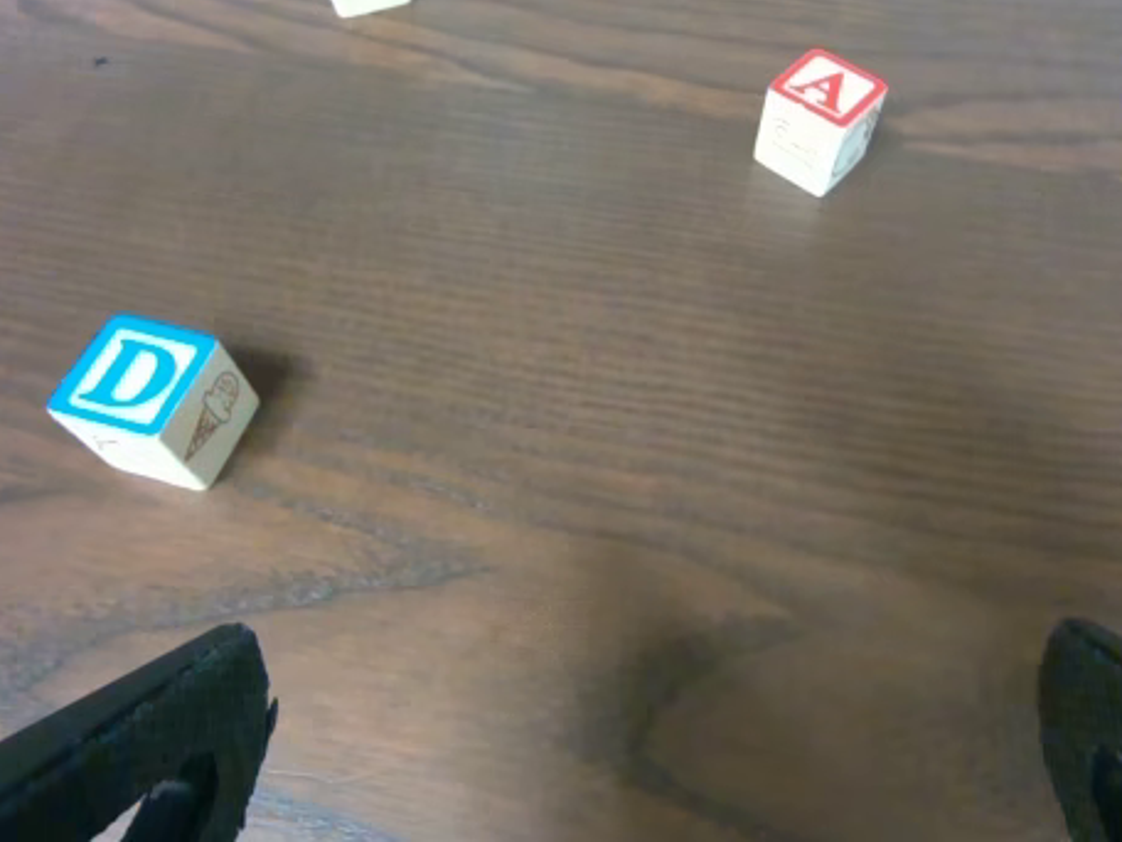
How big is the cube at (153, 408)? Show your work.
Real size ≈ 4.1 cm
Edges: (113, 463), (209, 335)
Size in the image = √((209 − 113)² + (463 − 335)²) = 160 px
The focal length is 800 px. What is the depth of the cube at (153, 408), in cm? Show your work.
Depth = focal length × real size / size in the image = 800 × 4.1 / 160 = 20.5 cm
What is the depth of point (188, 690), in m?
0.083
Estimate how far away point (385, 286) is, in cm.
24.7
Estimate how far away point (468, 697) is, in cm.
18.7
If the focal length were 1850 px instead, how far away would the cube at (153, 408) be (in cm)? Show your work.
Depth = focal length × real size / size in the image = 1850 × 4.1 / 160 = 47.4 cm
